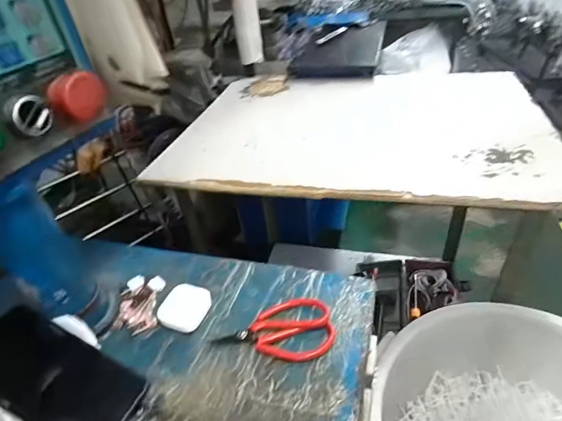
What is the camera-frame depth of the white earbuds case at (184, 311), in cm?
40.6
